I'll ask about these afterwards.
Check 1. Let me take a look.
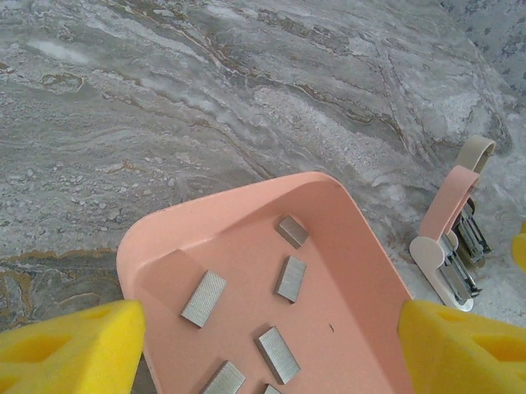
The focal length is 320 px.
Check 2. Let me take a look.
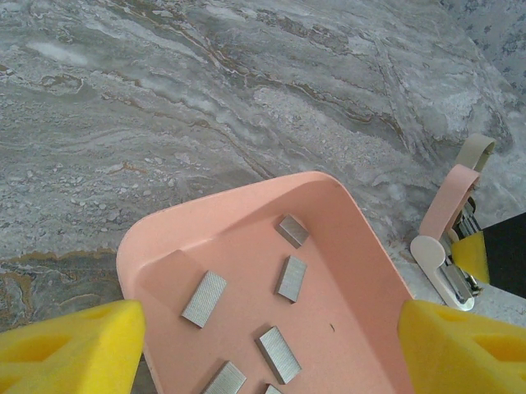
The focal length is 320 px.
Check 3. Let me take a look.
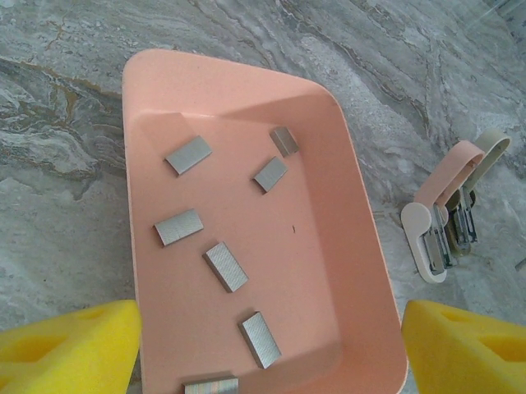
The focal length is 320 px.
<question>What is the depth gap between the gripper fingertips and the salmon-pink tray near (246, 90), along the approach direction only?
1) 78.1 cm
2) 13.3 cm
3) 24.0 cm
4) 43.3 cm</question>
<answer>2) 13.3 cm</answer>
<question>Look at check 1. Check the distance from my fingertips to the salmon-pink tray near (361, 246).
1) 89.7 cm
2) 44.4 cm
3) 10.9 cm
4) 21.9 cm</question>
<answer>3) 10.9 cm</answer>
